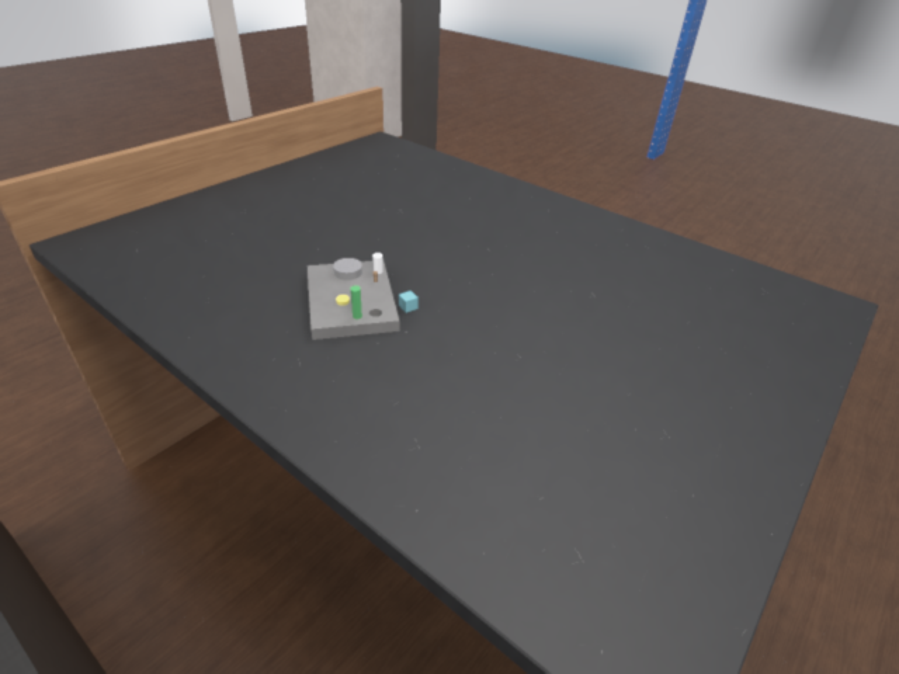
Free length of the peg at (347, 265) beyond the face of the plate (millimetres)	14
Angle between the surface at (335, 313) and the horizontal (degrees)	0
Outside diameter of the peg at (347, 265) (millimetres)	45
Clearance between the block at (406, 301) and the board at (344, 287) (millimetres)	10
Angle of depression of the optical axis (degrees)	38
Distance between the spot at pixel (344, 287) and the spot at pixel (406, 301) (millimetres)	103
